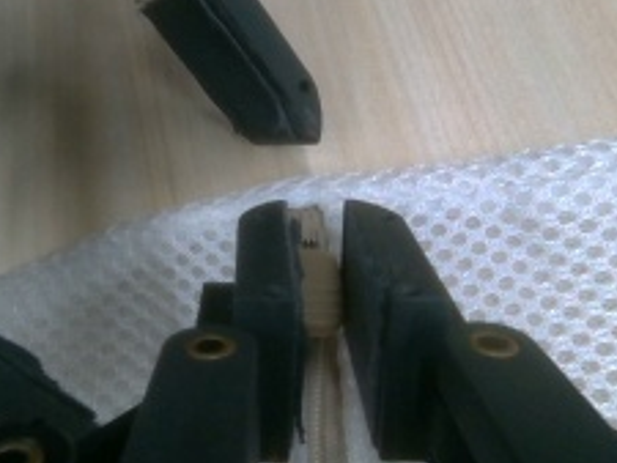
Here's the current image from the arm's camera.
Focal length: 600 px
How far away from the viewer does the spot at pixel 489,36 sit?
About 138 mm.
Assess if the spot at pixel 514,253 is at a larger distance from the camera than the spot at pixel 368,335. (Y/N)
Y
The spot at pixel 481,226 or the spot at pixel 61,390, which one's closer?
It's the spot at pixel 61,390.
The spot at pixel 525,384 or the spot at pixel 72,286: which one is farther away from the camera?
Farther: the spot at pixel 72,286
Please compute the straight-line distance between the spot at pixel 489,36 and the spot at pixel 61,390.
That's roughly 116 mm.
